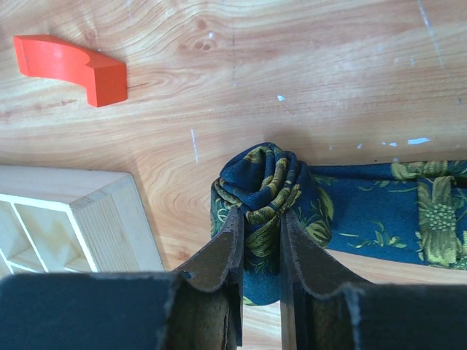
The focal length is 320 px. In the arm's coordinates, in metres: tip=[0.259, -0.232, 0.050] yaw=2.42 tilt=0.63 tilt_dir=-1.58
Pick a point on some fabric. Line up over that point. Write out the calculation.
Fabric: pixel (461, 214)
Spot straight below the gripper: (295, 182)
Offset right in the picture ~ 0.081 m
Offset up in the picture ~ 0.010 m, ignoring height (the point only appears below the landing spot because of the viewpoint)
Picture right, in the arm's axes = (cos(yaw), sin(yaw)) = (cos(2.42), sin(2.42)) = (-0.751, 0.661)
Picture up, in the arm's axes = (-sin(yaw), cos(yaw)) = (-0.661, -0.751)
Move = offset right * picture right + offset up * picture up = 0.081 * (-0.751, 0.661) + 0.010 * (-0.661, -0.751) = (-0.067, 0.046) m
Goal = tip + move = (0.259, -0.232) + (-0.067, 0.046) = (0.192, -0.186) m
Length of the move = sqrt((-0.067)**2 + 0.046**2) = 0.081 m
Lined up before the move (within 0.02 m)? 0.081 >= 0.02, so no
